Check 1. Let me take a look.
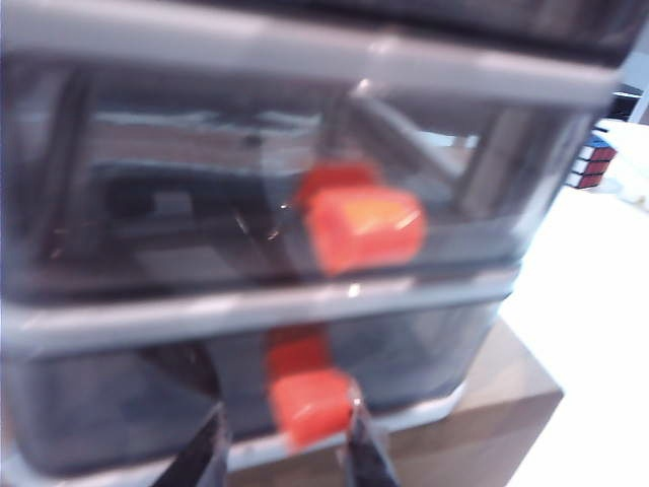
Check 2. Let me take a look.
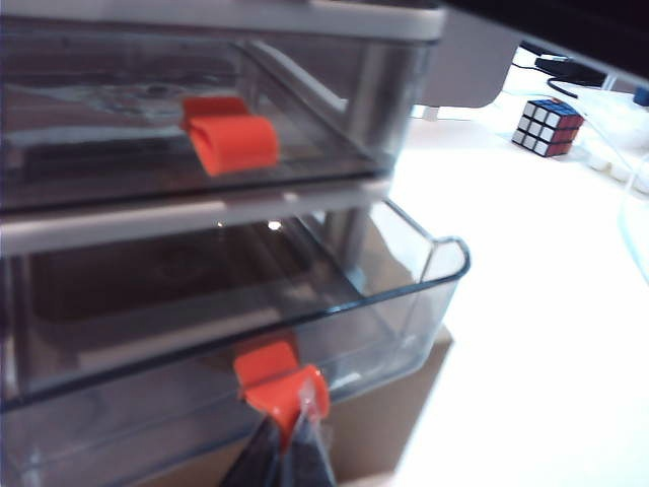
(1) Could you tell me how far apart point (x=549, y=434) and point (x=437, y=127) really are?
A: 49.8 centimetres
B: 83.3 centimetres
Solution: A
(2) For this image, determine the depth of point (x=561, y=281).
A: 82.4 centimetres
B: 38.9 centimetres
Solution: B
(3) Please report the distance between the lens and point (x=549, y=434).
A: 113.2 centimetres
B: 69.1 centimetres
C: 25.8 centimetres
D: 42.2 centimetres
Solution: C
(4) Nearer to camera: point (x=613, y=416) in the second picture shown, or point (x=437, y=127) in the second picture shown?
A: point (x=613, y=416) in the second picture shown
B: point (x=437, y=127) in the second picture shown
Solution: A
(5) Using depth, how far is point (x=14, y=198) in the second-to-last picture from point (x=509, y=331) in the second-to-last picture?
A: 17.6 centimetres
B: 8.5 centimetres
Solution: A
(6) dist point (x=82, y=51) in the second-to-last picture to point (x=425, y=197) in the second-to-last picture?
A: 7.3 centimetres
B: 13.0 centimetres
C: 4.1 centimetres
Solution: A
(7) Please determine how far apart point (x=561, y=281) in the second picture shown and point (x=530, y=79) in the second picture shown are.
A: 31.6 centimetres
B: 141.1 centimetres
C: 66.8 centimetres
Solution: C
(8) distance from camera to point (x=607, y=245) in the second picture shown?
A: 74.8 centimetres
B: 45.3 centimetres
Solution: B
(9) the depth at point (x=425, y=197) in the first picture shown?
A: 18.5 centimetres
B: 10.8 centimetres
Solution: B
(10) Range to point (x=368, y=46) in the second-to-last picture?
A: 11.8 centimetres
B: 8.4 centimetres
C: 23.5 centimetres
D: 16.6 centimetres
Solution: B
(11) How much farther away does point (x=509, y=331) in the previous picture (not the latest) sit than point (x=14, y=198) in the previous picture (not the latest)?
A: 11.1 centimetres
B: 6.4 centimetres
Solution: A
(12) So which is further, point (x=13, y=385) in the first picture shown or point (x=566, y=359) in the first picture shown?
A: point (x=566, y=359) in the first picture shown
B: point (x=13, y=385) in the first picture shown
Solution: A
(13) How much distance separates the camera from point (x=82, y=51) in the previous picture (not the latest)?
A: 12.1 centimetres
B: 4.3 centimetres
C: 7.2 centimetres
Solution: C
